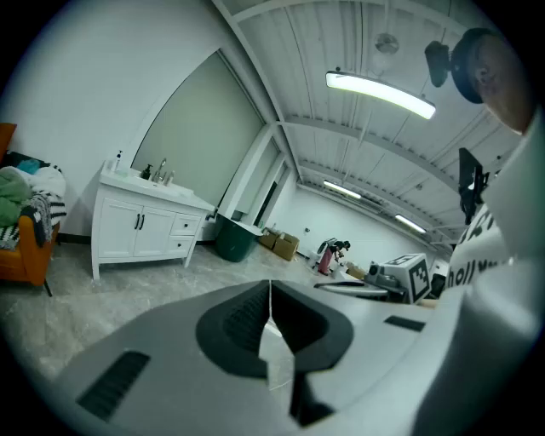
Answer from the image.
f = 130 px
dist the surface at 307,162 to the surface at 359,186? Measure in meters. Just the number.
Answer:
1.67
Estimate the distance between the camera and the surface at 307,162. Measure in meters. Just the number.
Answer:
3.65
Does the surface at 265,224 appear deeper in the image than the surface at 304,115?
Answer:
Yes.
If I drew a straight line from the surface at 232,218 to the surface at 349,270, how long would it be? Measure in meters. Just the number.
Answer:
3.82
